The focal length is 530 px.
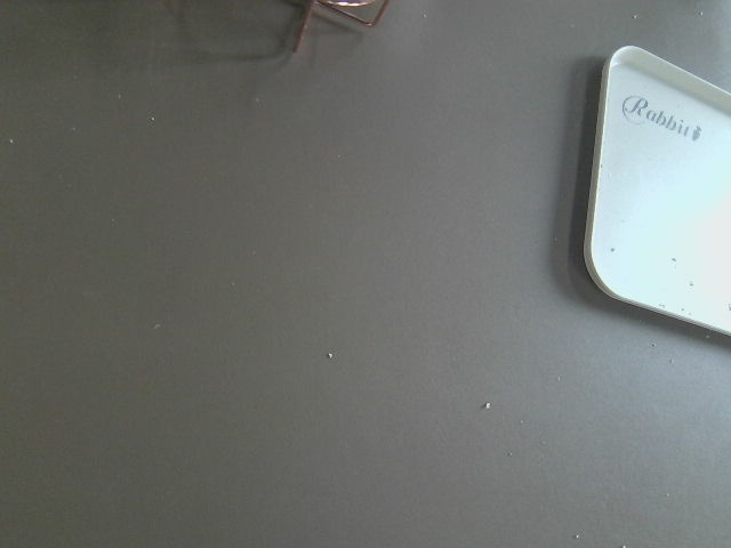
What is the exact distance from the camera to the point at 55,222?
0.285 metres

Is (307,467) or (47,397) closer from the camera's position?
(47,397)

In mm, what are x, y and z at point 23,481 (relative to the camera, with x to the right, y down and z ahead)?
(-168, 100, 259)

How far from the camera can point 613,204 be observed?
41.7 cm

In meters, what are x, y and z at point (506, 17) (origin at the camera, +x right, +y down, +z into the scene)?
(0.111, -0.205, 0.418)

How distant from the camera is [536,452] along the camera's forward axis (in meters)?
0.356

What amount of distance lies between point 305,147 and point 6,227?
0.172m

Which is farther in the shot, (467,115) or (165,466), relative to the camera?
(467,115)

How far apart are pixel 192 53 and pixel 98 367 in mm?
195

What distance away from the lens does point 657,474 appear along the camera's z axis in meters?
0.387

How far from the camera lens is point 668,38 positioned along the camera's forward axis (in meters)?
0.479

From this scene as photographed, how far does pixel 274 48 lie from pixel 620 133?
0.283 m

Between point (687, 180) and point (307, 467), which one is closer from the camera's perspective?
point (307, 467)

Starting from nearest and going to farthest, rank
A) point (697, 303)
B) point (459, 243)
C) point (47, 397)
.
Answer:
point (47, 397) → point (459, 243) → point (697, 303)

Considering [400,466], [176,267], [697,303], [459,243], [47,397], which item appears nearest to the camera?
[47,397]

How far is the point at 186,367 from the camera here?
0.963 ft

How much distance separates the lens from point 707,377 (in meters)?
0.420

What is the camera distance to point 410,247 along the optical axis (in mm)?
353

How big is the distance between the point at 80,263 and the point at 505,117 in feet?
0.997

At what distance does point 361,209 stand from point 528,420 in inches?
7.12

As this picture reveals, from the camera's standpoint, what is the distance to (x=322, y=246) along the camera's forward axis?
1.091ft

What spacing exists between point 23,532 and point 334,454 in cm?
15.9

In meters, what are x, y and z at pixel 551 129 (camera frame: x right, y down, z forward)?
(0.143, -0.115, 0.412)
